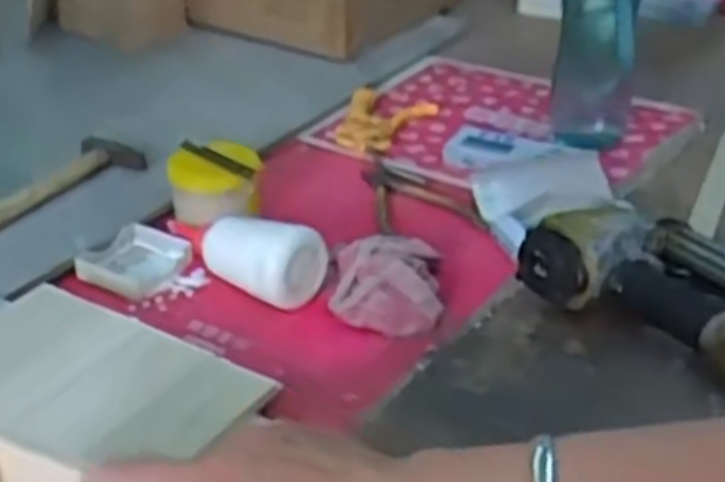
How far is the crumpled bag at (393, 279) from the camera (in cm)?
81.0
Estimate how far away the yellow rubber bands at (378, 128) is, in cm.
111.5
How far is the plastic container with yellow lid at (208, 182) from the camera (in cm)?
93.3
